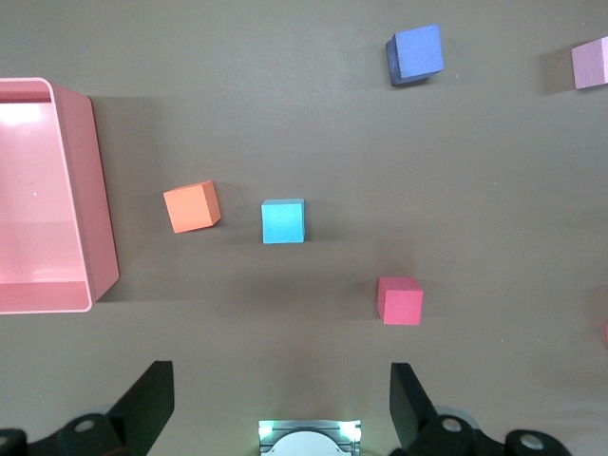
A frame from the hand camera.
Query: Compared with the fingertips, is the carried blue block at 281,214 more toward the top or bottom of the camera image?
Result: top
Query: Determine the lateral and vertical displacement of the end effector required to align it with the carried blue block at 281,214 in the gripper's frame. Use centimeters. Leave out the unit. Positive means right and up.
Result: (-2.7, 5.5)
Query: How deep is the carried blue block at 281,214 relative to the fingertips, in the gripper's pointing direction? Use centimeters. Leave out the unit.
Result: 38.2
